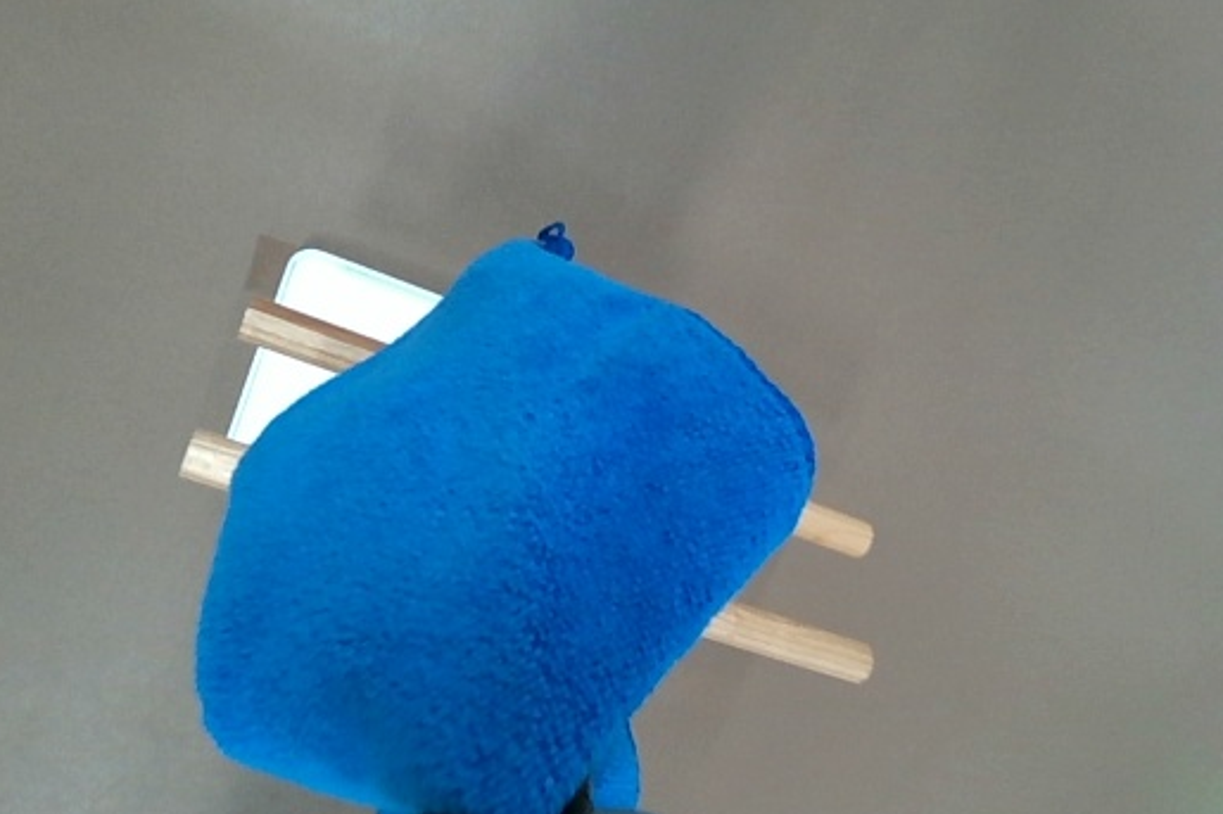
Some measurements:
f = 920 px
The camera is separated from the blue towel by 15.7 cm.
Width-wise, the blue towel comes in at 8.8 cm.
